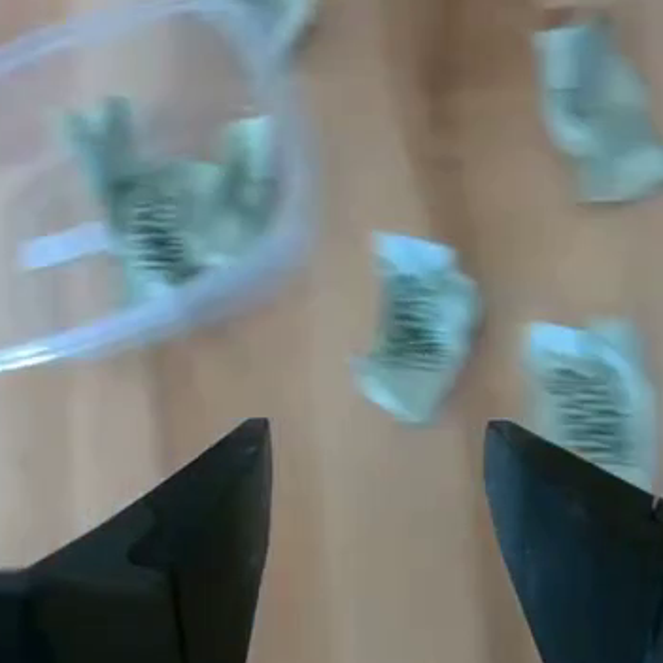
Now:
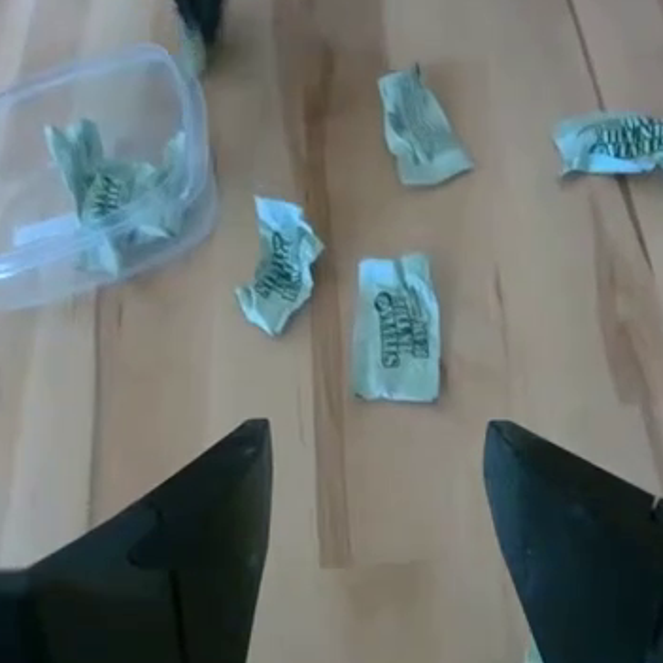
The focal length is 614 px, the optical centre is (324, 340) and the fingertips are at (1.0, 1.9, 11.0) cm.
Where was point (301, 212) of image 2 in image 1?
[449, 258]
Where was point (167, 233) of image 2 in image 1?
[247, 284]
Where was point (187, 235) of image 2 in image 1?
[273, 272]
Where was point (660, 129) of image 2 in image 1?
out of view
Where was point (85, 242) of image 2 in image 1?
[144, 318]
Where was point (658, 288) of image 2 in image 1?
out of view
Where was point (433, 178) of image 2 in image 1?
[626, 192]
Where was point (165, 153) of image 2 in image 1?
[227, 141]
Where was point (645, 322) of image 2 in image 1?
out of view
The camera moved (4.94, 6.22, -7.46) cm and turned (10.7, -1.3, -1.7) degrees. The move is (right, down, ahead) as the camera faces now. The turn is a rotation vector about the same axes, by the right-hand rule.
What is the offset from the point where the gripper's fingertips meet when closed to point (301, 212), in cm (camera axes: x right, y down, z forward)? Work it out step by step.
In image 1: (449, 258)
Lens distortion: small
Corrected for the turn = (449, 258) rotated by (-10.7, 1.3, 1.7) degrees = (463, 377)
Disparity in y = 377 - 212 = 165 px
Pixels from centre = 377 - 340 = 37 px
Depth = (focal length * move down - pixels from centre * move ahead) / disparity = (614 * 6.22 - 37 * (-7.46)) / 165 = (3819.08 - (-276.02)) / 165 = 4095.1 / 165 = 24.8 cm
Right of the camera = (x - centre x) * depth / focal length = (301 - 324) * 24.8 / 614 = -0.9 cm
Down from the camera = (y - centre y) * depth / focal length = (212 - 340) * 24.8 / 614 = -5.2 cm
Offset = (right, down, depth) - fingertips = (-0.9, -5.2, 24.8) - (1.0, 1.9, 11.0) = (-1.9, -7.1, 13.8) cm
Would the fingertips close on that exact spot? no
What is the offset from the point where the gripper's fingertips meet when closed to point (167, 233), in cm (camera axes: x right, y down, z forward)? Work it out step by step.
In image 1: (247, 284)
Lens distortion: small
Corrected for the turn = (247, 284) rotated by (-10.7, 1.3, 1.7) degrees = (261, 397)
Disparity in y = 397 - 233 = 164 px
Pixels from centre = 397 - 340 = 57 px
Depth = (focal length * move down - pixels from centre * move ahead) / disparity = (614 * 6.22 - 57 * (-7.46)) / 164 = (3819.08 - (-425.22)) / 164 = 4244.3 / 164 = 25.9 cm
Right of the camera = (x - centre x) * depth / focal length = (167 - 324) * 25.9 / 614 = -6.6 cm
Down from the camera = (y - centre y) * depth / focal length = (233 - 340) * 25.9 / 614 = -4.5 cm
Offset = (right, down, depth) - fingertips = (-6.6, -4.5, 25.9) - (1.0, 1.9, 11.0) = (-7.6, -6.4, 14.9) cm
Would the fingertips close on that exact spot? no
